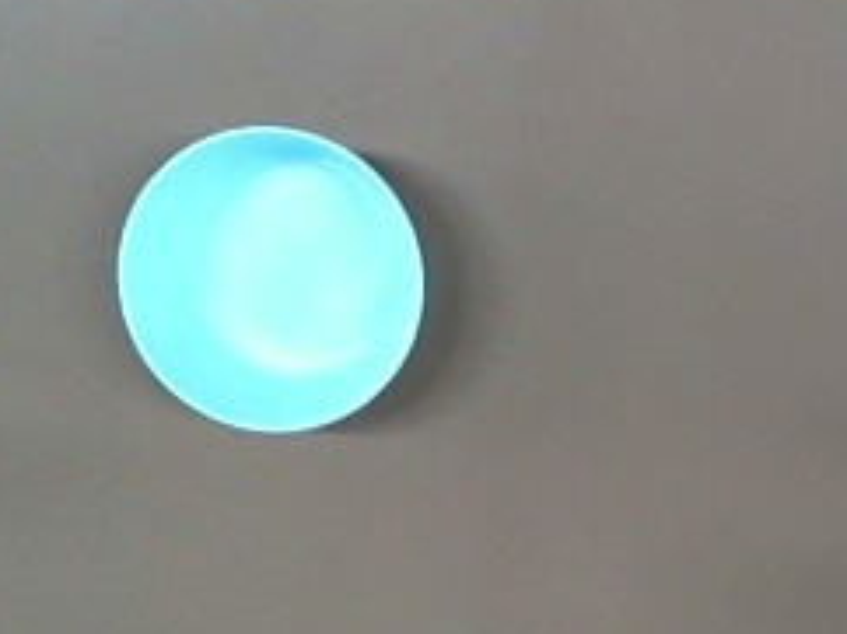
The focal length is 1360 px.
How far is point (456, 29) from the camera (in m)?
0.55
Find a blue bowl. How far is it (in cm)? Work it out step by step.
Location: (271, 281)
Edge pixels: (117, 280), (425, 280)
Apparent span = 425 - 117 = 308 px
True span ≈ 12.2 cm
Distance from the camera = focal length · true span / apparent span = 1360 · 12.2 / 308 = 53.9 cm
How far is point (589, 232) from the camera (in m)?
0.56
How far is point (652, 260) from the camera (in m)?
0.56
